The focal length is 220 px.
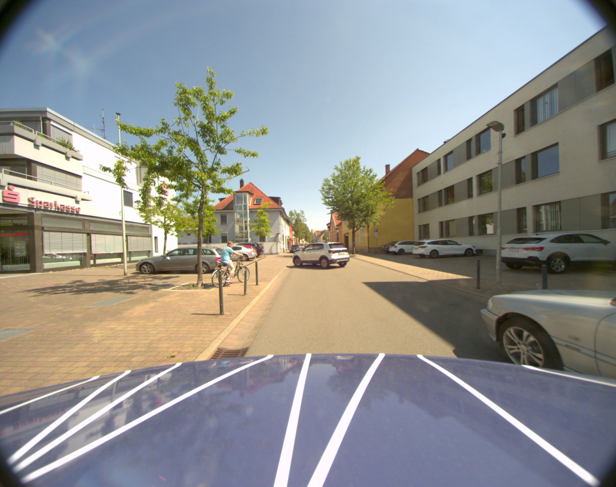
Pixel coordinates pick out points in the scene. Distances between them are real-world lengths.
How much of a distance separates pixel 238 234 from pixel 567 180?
34306 mm

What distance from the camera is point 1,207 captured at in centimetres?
1020

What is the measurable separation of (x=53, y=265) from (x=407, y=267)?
67.5 feet

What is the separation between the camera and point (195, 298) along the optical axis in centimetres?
679

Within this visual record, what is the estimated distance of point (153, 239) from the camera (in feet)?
67.3

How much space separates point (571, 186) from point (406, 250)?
11.6 metres

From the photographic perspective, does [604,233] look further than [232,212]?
No

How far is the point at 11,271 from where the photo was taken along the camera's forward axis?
1158 cm

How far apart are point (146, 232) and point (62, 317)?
695 inches

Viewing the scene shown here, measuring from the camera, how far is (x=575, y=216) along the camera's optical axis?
11317 millimetres

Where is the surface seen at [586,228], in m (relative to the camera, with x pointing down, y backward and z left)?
(-0.87, -10.92, -13.99)

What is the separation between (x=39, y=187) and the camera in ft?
38.1

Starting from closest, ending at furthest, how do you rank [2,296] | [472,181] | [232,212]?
[2,296]
[472,181]
[232,212]

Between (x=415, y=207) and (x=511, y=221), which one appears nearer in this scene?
(x=511, y=221)

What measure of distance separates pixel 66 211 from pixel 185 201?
10.5 metres

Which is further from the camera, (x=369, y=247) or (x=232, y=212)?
(x=232, y=212)

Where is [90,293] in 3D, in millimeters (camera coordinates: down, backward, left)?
(1673, -7611, 7697)

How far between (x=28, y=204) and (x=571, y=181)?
93.1 feet

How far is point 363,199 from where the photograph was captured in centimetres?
2325

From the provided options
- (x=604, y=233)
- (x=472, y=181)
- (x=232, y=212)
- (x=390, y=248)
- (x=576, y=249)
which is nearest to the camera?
(x=576, y=249)

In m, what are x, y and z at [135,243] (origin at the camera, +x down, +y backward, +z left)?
(-0.18, -18.47, 14.80)

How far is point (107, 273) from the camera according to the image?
1229 cm

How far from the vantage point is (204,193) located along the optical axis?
8339 millimetres
